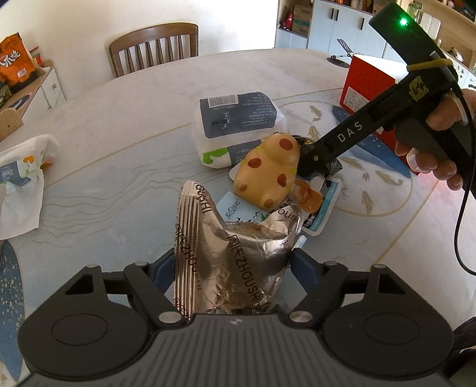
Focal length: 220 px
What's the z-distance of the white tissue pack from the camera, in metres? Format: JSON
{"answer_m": 0.236}

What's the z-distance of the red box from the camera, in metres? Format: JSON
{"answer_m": 0.290}

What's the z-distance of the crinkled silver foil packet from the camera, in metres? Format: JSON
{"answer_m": 0.119}

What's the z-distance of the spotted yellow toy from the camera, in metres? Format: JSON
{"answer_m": 0.180}

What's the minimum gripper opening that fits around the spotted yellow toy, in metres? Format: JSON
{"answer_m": 0.048}

